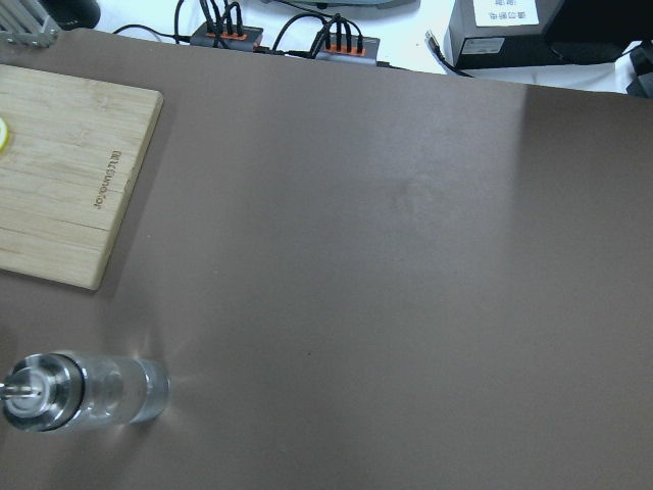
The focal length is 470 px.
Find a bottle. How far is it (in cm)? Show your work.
Pixel: (64, 390)
Edge pixels: (85, 353), (85, 428)
Size in pixels = 428 - 353 = 75 px
Actual size ≈ 5.5 cm
Depth = focal length · actual size / size in pixels = 470 · 5.5 / 75 = 34.5 cm
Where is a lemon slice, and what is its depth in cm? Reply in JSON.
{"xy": [3, 125], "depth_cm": 54.1}
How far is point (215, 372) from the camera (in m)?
0.48
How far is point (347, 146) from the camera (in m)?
0.54
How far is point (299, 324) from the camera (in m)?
0.49
